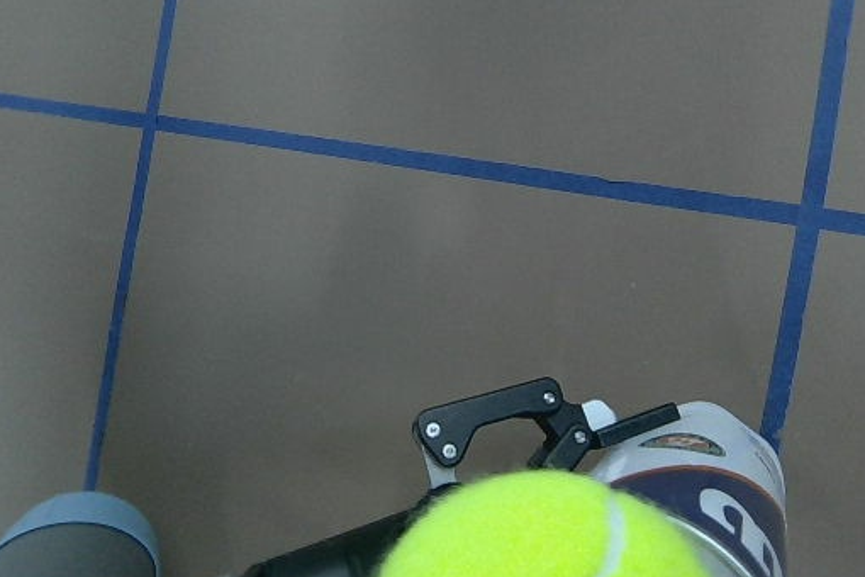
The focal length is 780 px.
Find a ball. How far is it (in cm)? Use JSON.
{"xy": [526, 557], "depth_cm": 15.0}
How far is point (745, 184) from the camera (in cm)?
37.9
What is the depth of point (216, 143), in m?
0.491
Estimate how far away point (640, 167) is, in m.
0.397
